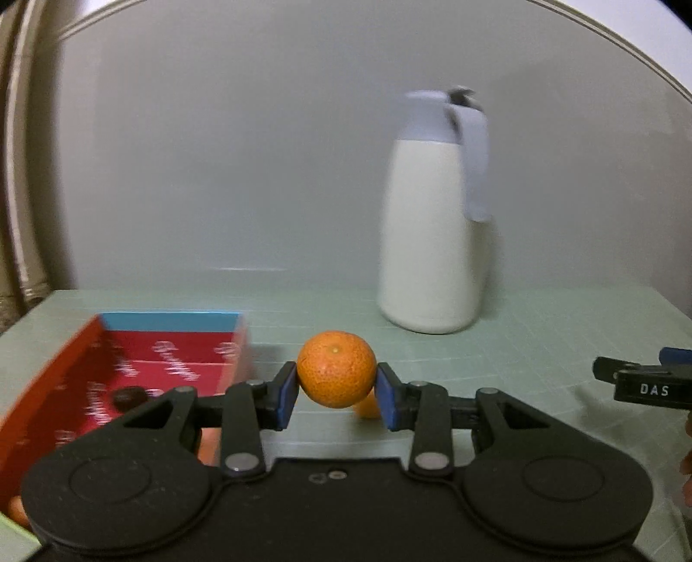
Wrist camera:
Prompt: Is the point at x=350, y=43 nearer the camera than the red box at x=172, y=359, or is it the reverse?
[A] the red box at x=172, y=359
[B] the point at x=350, y=43
Response: [A]

Prompt: At what distance from the camera does the point at x=97, y=234 appear?
[A] 295 mm
[B] 732 mm
[C] 187 mm
[D] 465 mm
Response: [D]

Prompt: how far away is the green gridded tabletop at x=540, y=346 from the camera in this shot
[A] 324 mm
[B] 676 mm
[C] 1409 mm
[D] 2937 mm
Response: [A]

Prompt: Calculate the distance from the green gridded tabletop at x=540, y=346 to the red box at x=172, y=359.
[A] 406 mm
[B] 623 mm
Response: [A]

Prompt: How far away does the point at x=322, y=276 sit from the point where this was shot?
[A] 505 mm
[B] 913 mm
Response: [A]

Prompt: Which has the larger distance to the camera, the point at x=523, y=55 or the point at x=405, y=409?
[A] the point at x=405, y=409
[B] the point at x=523, y=55
Response: [B]

